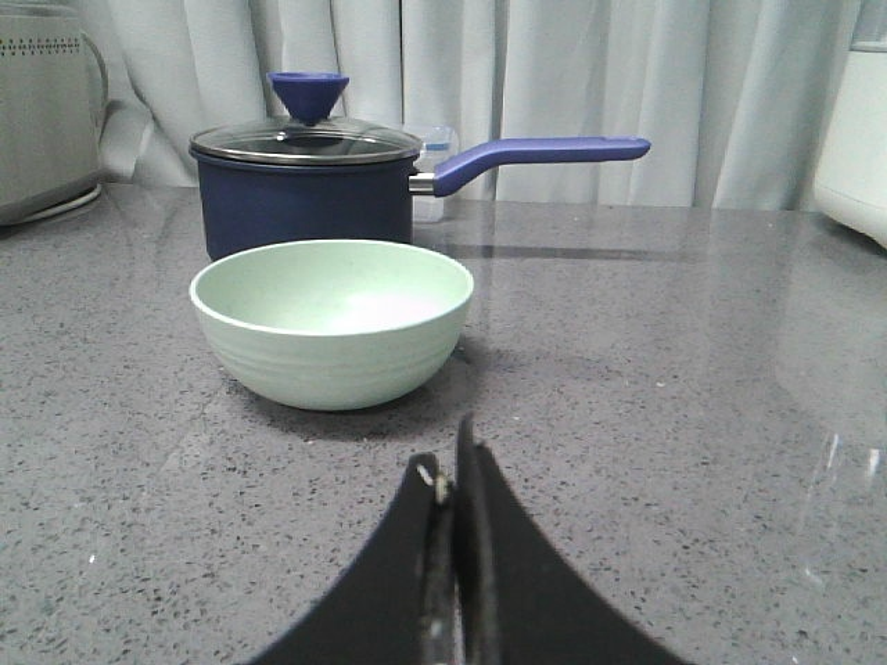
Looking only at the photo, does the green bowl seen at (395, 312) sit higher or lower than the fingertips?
higher

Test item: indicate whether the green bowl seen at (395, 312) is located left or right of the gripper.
left

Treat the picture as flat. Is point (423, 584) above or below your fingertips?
below

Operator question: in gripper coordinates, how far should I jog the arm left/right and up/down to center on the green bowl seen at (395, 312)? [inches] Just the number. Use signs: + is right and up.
[-1.0, -2.4]

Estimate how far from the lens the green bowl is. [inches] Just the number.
15.1

